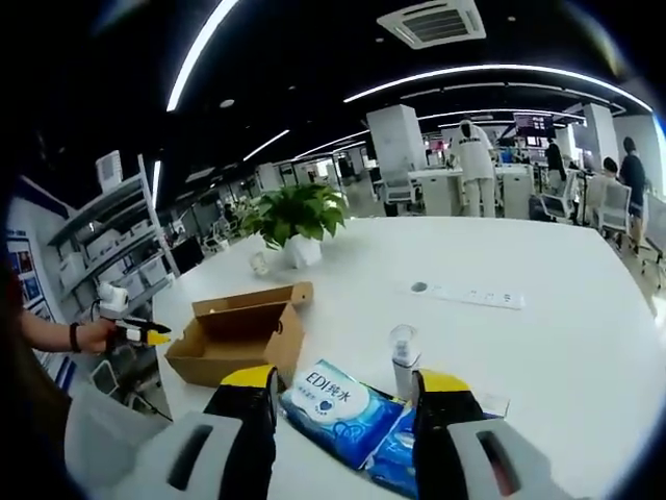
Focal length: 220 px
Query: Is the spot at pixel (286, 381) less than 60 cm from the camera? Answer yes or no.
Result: Yes.
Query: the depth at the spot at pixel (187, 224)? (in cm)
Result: About 447.3 cm.
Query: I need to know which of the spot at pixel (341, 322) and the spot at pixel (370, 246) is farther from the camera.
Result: The spot at pixel (370, 246).
